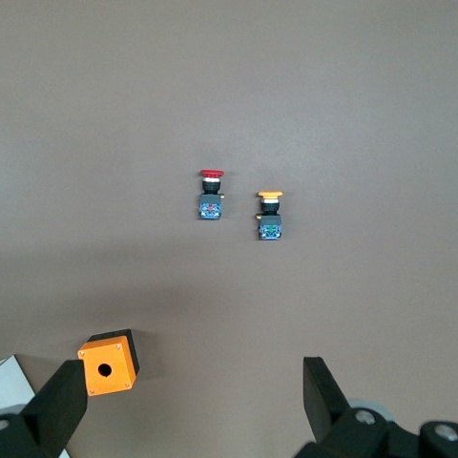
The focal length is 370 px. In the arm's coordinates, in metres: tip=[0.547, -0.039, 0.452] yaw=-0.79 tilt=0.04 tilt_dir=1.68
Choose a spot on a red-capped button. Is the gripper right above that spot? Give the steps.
Red-capped button: pixel (209, 174)
Where the gripper would land: (217, 240)
Gap right in the picture ≈ -0.011 m
Gap up in the picture ≈ 0.108 m
Picture right, in the arm's axes = (cos(yaw), sin(yaw)) = (cos(-0.79), sin(-0.79)) = (0.704, -0.710)
Picture up, in the arm's axes = (-sin(yaw), cos(yaw)) = (0.710, 0.704)
Move = gap right × picture right + gap up × picture up = -0.011 × (0.704, -0.710) + 0.108 × (0.710, 0.704) = (0.069, 0.084) m
Goal = tip + move = (0.547, -0.039) + (0.069, 0.084) = (0.616, 0.045) m
Length of the move = √(0.069² + 0.084²) = 0.109 m
Lined up (within 0.02 m)? 0.109 ≥ 0.02, so no
